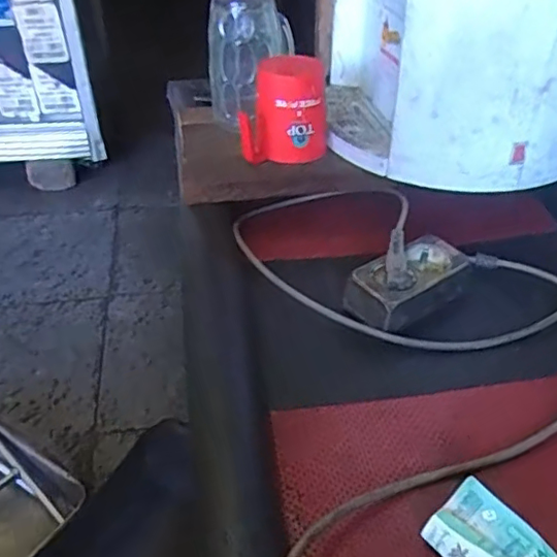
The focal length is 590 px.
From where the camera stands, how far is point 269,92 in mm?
549

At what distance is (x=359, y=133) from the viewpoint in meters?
0.579

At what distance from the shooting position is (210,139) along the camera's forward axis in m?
0.630

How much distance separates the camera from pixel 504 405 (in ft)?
1.391

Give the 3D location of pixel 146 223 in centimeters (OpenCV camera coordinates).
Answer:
(-26.4, -11.2, 121.1)

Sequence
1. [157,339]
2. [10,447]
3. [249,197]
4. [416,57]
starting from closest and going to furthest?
[416,57] → [249,197] → [10,447] → [157,339]

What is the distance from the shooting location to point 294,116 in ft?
1.804

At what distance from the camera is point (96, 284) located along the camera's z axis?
107.1cm

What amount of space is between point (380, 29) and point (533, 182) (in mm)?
227

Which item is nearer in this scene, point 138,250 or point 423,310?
point 423,310

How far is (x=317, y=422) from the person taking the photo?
16.15 inches

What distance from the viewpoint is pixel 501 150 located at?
512mm

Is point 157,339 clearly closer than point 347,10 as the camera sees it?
No

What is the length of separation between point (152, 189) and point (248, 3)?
0.795 meters

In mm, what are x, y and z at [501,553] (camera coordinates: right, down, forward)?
(122, 150, 315)

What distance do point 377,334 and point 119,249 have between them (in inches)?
30.97

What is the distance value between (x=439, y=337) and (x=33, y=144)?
43.25 inches

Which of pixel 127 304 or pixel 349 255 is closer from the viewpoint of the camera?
pixel 349 255

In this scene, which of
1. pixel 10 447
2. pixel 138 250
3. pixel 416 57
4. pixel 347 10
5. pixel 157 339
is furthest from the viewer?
pixel 138 250

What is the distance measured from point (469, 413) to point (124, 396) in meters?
0.579

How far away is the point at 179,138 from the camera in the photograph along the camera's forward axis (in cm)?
65.2

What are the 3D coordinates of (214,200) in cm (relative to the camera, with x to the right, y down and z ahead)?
(-6.0, -7.3, 56.1)

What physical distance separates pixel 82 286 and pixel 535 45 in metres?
0.844
